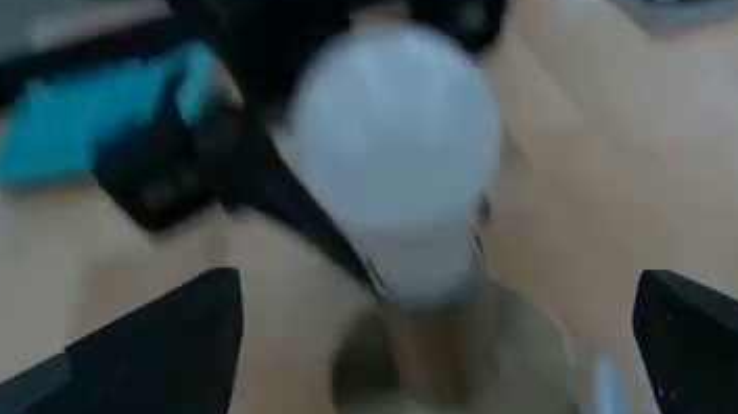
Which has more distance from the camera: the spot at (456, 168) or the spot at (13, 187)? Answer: The spot at (13, 187).
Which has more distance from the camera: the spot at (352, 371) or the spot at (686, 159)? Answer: The spot at (686, 159).
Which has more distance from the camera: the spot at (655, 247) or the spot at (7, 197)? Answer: The spot at (7, 197).
